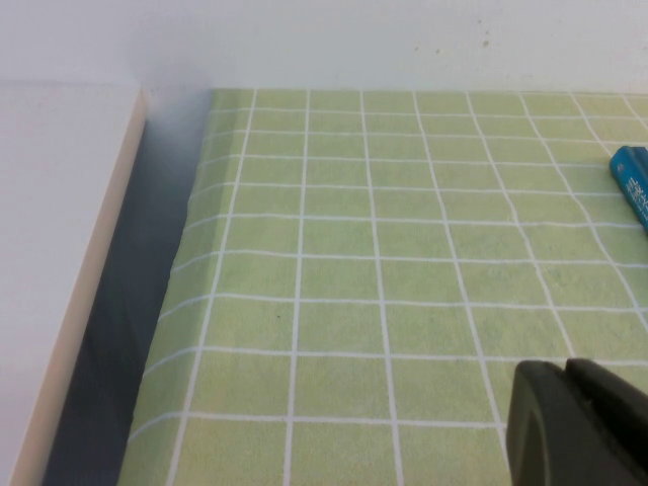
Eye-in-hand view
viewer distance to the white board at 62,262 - 39 cm.
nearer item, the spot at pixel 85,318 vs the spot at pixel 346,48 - The spot at pixel 85,318.
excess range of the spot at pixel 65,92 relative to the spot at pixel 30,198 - 13 cm.
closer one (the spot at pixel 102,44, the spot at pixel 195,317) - The spot at pixel 195,317.
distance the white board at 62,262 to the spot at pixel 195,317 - 10 cm.
